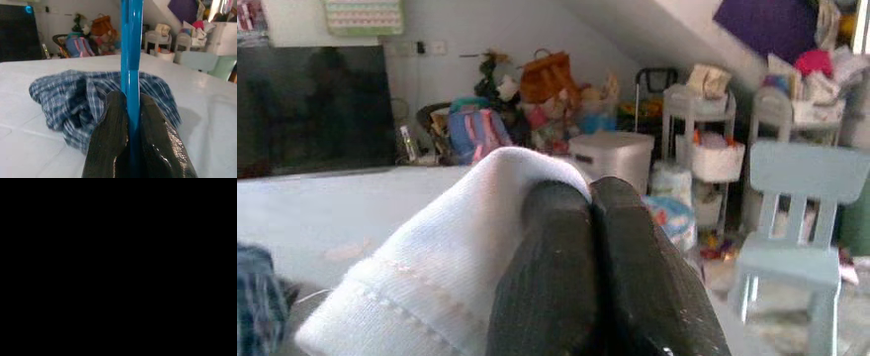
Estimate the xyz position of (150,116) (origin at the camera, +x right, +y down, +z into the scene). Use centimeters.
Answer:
(1.4, 1.3, 6.8)

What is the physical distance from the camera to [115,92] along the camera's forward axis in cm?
8.8

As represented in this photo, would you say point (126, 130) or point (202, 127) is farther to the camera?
point (202, 127)

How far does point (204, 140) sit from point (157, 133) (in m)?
0.29

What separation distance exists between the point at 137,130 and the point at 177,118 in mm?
235

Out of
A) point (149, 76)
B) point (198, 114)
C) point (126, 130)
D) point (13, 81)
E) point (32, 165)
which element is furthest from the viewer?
point (13, 81)

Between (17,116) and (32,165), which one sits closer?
(32,165)

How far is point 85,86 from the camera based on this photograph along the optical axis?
0.841 feet

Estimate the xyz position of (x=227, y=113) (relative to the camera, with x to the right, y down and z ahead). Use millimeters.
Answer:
(276, 63, 377)

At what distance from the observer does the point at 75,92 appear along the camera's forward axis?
0.825ft

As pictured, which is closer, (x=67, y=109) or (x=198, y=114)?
(x=67, y=109)

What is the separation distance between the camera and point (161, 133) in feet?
0.20

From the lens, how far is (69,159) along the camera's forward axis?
0.24m

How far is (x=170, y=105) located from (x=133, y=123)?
0.766ft

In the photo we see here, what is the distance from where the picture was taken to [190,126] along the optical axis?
1.077 feet

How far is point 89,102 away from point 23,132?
0.17 m

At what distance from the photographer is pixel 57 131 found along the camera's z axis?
0.995 ft

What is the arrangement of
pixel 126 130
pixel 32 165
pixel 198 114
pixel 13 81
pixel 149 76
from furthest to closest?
pixel 13 81, pixel 198 114, pixel 149 76, pixel 32 165, pixel 126 130

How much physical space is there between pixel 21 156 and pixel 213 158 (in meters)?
0.33

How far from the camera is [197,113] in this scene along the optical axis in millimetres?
374

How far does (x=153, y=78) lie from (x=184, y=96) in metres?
0.20

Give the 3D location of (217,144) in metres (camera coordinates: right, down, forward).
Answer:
(0.186, 0.106, 0.281)

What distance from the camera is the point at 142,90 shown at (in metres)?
0.29
